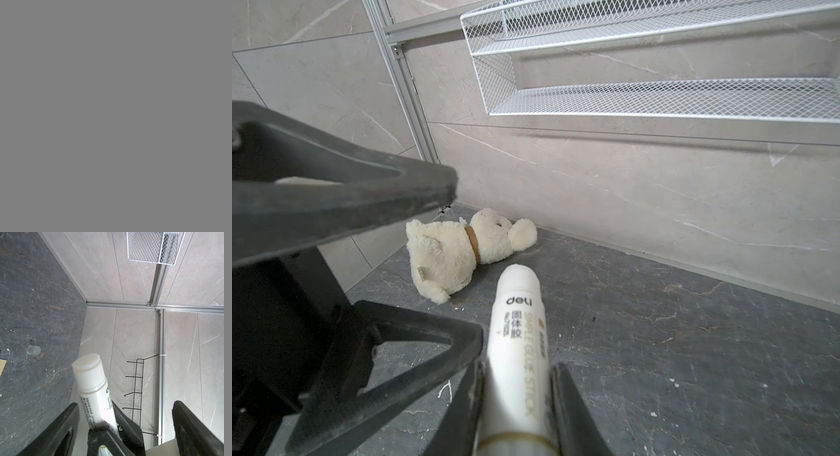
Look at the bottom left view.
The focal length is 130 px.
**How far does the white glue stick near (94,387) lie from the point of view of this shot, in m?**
Approximately 0.102 metres.

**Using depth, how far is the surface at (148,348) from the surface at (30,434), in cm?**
Approximately 60.5 centimetres.

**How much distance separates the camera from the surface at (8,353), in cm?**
Approximately 35.6 centimetres.

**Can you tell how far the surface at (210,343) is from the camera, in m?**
Approximately 0.659 metres.

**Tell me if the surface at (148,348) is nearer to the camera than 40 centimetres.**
No.

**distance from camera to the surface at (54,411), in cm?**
Approximately 56.8 centimetres.

